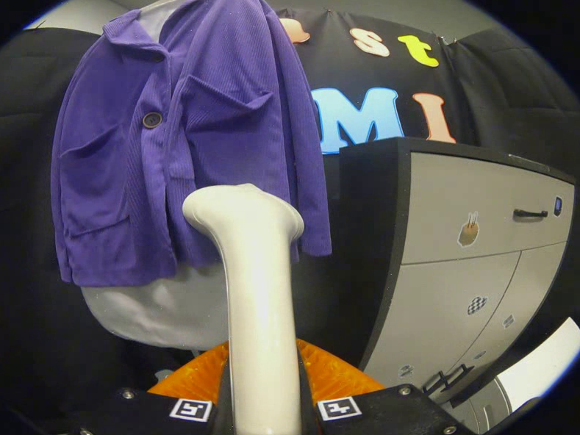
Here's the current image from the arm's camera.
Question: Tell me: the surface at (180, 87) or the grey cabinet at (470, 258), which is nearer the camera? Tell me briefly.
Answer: It looks like the surface at (180, 87) is nearer.

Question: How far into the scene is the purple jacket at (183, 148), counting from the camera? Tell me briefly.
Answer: Close to 8.5 inches.

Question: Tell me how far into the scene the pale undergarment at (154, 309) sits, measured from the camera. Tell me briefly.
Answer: Somewhere near 9.9 inches.

